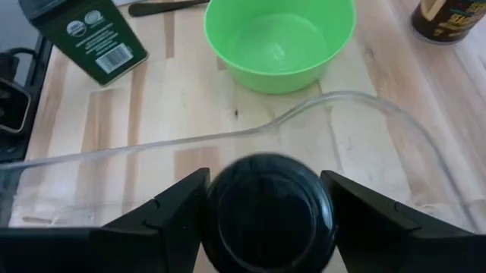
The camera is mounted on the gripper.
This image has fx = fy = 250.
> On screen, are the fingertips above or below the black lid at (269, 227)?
above
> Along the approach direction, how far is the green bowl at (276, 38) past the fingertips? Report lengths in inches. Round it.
7in
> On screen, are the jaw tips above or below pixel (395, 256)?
above
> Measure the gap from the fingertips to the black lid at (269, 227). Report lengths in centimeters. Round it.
3cm
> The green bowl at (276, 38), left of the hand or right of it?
right
